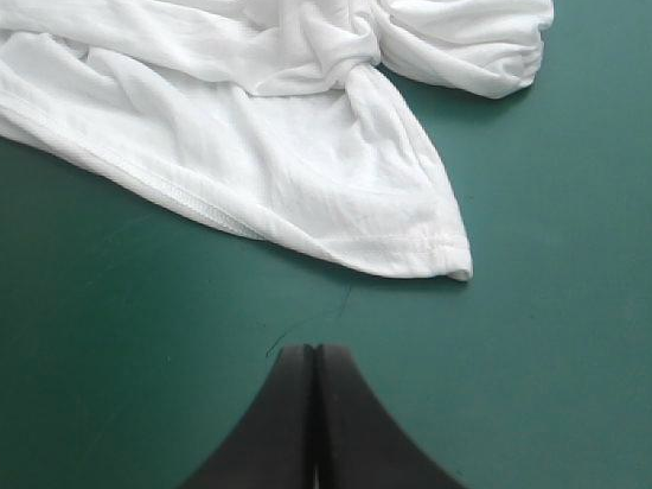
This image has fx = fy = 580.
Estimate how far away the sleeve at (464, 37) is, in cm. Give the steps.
Actual span ≈ 8.4 cm
Edges: (379, 37), (539, 37)
Span in the image = 539 - 379 = 160 px
Depth = focal length · actual span / span in the image = 580 · 8.4 / 160 = 30.4 cm
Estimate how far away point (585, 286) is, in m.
0.261
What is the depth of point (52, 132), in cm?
30.4
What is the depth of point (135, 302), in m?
0.265
